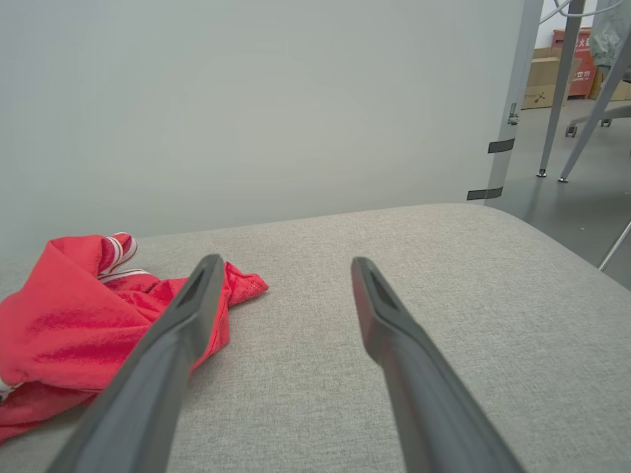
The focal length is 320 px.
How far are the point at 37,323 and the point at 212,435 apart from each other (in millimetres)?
136

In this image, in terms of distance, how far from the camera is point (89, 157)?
583 millimetres

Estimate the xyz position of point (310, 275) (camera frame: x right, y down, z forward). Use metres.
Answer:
(-0.005, 0.040, 0.332)

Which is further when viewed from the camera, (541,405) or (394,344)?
(541,405)

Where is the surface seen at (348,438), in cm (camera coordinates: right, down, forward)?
(1.9, 12.1, 19.5)

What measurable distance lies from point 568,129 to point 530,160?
52.8 cm

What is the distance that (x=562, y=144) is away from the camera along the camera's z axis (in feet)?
6.081

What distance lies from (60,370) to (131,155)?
0.523 metres

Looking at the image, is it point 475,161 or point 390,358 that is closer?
point 390,358

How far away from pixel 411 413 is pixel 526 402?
204 mm

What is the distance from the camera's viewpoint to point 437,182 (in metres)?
0.663

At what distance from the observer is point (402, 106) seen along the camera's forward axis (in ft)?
1.914

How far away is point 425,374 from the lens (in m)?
0.070

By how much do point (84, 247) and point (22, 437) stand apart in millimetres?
138

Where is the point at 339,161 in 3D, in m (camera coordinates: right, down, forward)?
(0.045, -0.144, 0.626)

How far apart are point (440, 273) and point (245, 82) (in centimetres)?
43.8

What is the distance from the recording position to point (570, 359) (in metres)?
0.248

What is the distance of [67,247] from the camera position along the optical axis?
0.771 ft

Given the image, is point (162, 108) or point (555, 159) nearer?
point (162, 108)

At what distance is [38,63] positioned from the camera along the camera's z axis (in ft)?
1.612

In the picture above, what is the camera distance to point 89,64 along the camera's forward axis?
50.1 centimetres

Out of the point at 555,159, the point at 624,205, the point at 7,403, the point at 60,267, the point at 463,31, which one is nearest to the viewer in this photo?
the point at 7,403

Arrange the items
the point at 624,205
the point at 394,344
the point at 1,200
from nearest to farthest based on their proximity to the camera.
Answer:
the point at 394,344
the point at 1,200
the point at 624,205
